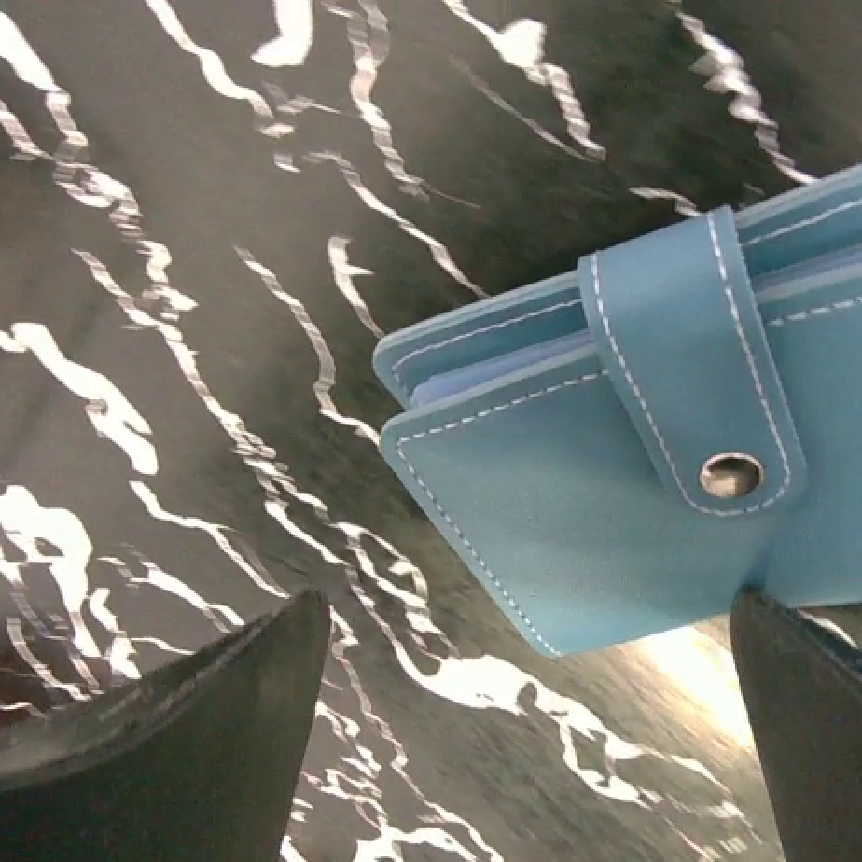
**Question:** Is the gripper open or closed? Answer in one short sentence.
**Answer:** The gripper is open, with a wide gap between its two fingers.

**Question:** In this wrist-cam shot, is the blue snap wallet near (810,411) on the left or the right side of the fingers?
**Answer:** Right

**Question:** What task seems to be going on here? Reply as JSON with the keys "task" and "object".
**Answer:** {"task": "reaching to pick up an item from a surface", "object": "wallet"}

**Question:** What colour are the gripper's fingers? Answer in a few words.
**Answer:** Black or dark grey

